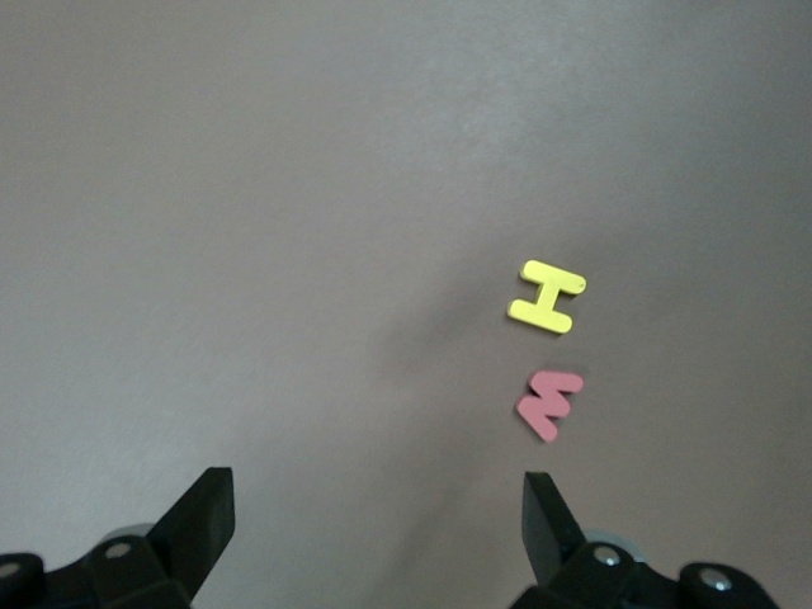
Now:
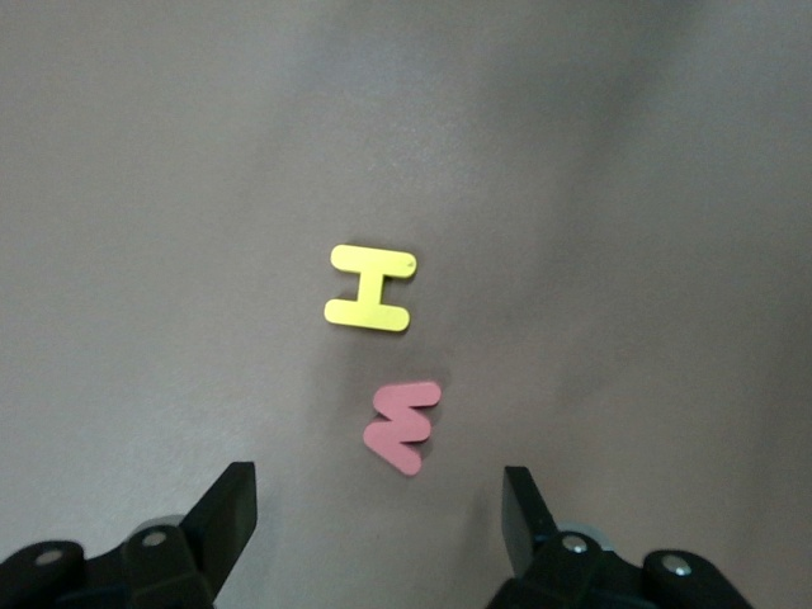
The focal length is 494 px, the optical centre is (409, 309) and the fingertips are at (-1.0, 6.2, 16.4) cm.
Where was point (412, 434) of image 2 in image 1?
[555, 411]
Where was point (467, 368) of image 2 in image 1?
[605, 368]
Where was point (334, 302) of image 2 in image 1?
[518, 302]
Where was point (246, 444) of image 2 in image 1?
[412, 407]
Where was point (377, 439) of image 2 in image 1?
[528, 410]
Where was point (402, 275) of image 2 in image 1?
[574, 292]
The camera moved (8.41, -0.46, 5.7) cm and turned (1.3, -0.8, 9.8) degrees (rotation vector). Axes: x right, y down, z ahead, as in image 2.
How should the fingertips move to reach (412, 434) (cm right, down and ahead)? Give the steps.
Same point in image 1: (555, 411)
Lens distortion: small
With the camera's turn undone = (555, 411) rotated by (-1.3, 0.8, -9.8) degrees = (580, 396)
Parallax in x = 580 - 412 = 168 px
Pixels from centre = 580 - 409 = 171 px
Depth = (focal length * move right - pixels from centre * move ahead) / parallax = (494 * 8.41 - 171 * 5.7) / 168 = (4154.54 - 974.7) / 168 = 3179.84 / 168 = 18.9 cm
Right of the camera = (x - centre x) * depth / focal length = (412 - 409) * 18.9 / 494 = 0.1 cm
Down from the camera = (y - centre y) * depth / focal length = (434 - 309) * 18.9 / 494 = 4.8 cm
From the fingertips = (right, down, depth) - fingertips = (0.1, 4.8, 18.9) - (-1.0, 6.2, 16.4) = (1.1, -1.4, 2.5) cm
Between the fingers? no
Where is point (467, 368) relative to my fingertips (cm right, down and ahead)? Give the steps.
Same point in image 1: (605, 368)
Lens distortion: small
With the camera's turn undone = (605, 368) rotated by (-1.3, 0.8, -9.8) degrees = (622, 345)
Parallax in x = 622 - 467 = 155 px
Pixels from centre = 622 - 409 = 213 px
Depth = (focal length * move right - pixels from centre * move ahead) / parallax = (494 * 8.41 - 213 * 5.7) / 155 = (4154.54 - 1214.1) / 155 = 2940.44 / 155 = 19.0 cm
Right of the camera = (x - centre x) * depth / focal length = (467 - 409) * 19.0 / 494 = 2.2 cm
Down from the camera = (y - centre y) * depth / focal length = (368 - 309) * 19.0 / 494 = 2.3 cm
From the fingertips = (right, down, depth) - fingertips = (2.2, 2.3, 19.0) - (-1.0, 6.2, 16.4) = (3.2, -3.9, 2.6) cm
Between the fingers? no
